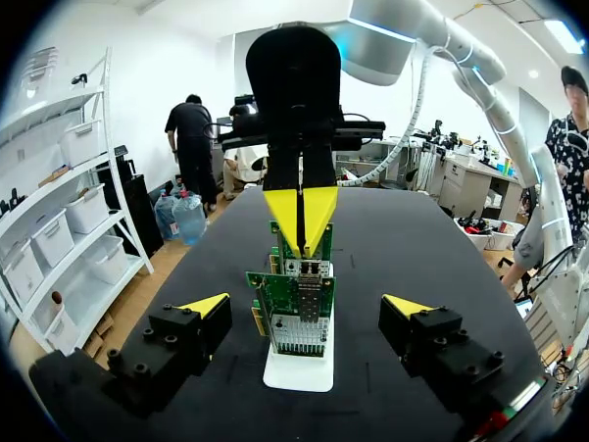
Estimate the camera's range to pixel (x=435, y=94). A rough figure will do. Don't use digits. Seven feet
At what distance from the camera does pixel (x=169, y=75) appear? A rough figure will do. Don't use digits. Six feet
What distance separates the network port located at (x=304, y=267) from pixel (x=340, y=251)? A rough figure will do. Don't use digits. One foot
What depth does the camera see pixel (x=391, y=132) at? A rough figure will do. Don't use digits. Eight feet
Taking depth into account, what's the distance between pixel (x=391, y=132) and pixel (x=154, y=339)? A rough figure will do. Don't use digits. Ten feet
